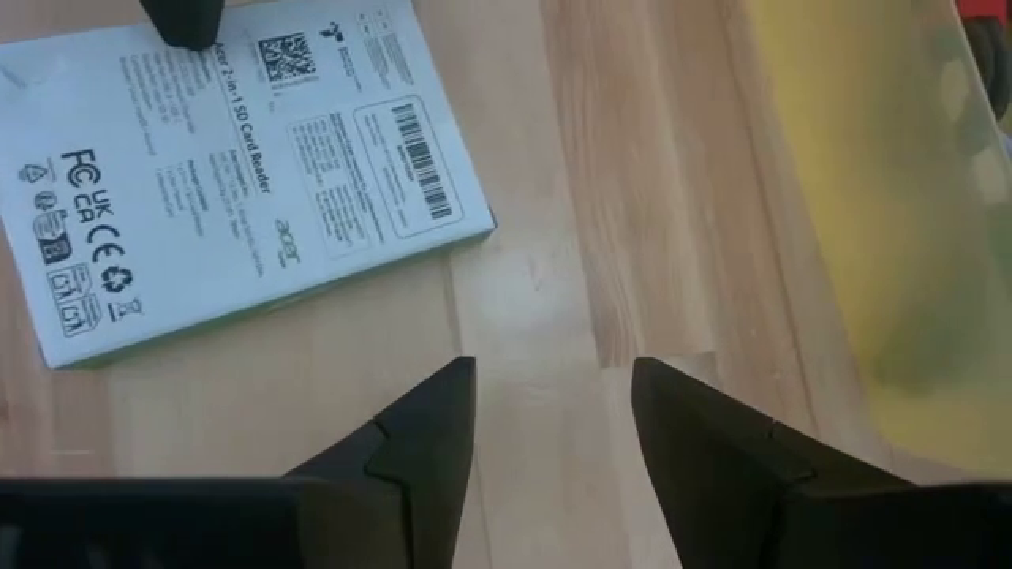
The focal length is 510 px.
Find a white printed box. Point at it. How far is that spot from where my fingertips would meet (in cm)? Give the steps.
Where the fingertips would meet: pixel (558, 375), depth ≈ 10.9 cm
White printed box: pixel (226, 174), depth ≈ 13.8 cm
Forward = object depth - fingertip depth = 13.8 - 10.9 = 2.9 cm
Right of the fingertips ≈ -8.7 cm
Down from the fingertips ≈ -4.9 cm
Distance = sqrt(forward^2 + right^2 + down^2) = sqrt(2.9^2 + (-8.7)^2 + (-4.9)^2) = 10.4 cm
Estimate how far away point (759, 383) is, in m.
0.182
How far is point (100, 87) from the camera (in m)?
0.138
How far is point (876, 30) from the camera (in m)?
0.157
